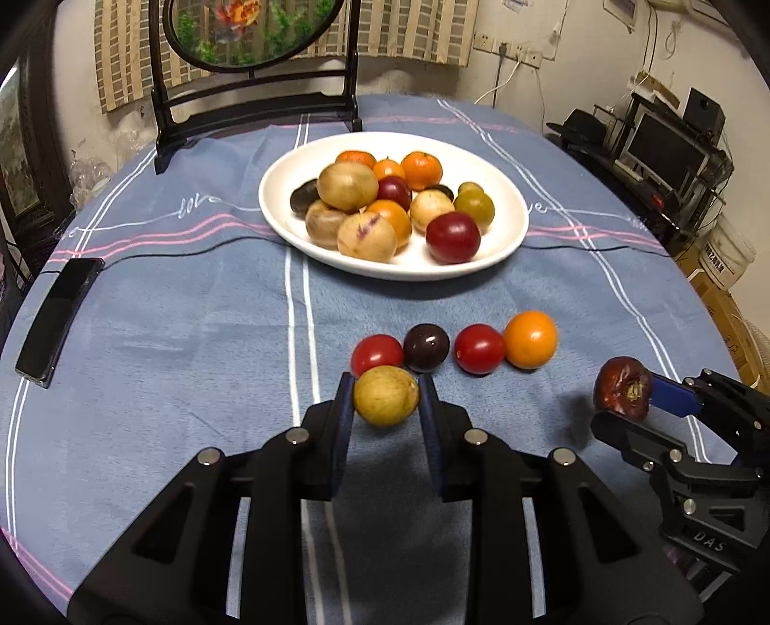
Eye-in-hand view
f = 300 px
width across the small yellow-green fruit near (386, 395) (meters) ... 0.03
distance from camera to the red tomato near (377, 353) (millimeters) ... 154
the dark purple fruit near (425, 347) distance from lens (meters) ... 0.16
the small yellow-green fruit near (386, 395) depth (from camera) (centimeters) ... 11
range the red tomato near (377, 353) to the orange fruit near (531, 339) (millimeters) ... 93
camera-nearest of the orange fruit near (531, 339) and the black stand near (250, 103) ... orange fruit
